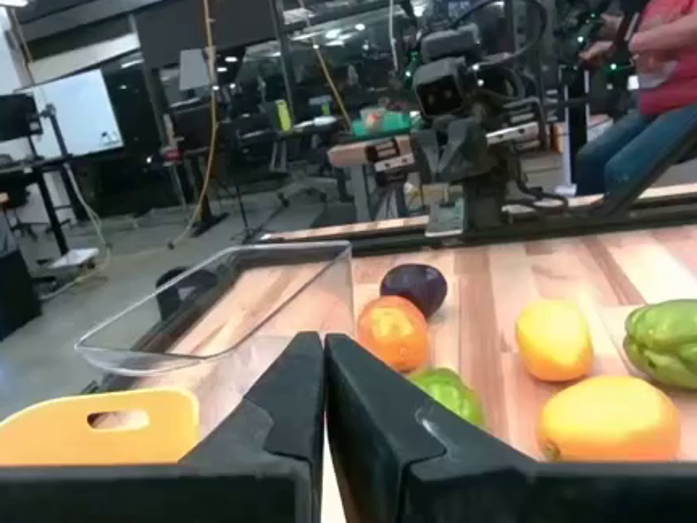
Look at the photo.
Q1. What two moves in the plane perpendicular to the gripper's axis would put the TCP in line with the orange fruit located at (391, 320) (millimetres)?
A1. The gripper should go 89 millimetres to the right and 136 millimetres down.

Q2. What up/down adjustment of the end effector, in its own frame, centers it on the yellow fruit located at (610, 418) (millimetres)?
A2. Move 116 millimetres down.

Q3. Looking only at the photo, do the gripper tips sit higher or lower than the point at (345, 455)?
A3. The gripper tips are higher in the photo.

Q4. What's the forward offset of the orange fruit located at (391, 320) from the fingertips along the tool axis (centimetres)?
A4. Something like 30.3 centimetres.

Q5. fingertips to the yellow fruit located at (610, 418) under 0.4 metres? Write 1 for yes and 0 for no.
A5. 1

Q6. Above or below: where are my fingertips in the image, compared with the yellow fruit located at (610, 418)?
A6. In the image, the fingertips are above the yellow fruit located at (610, 418).

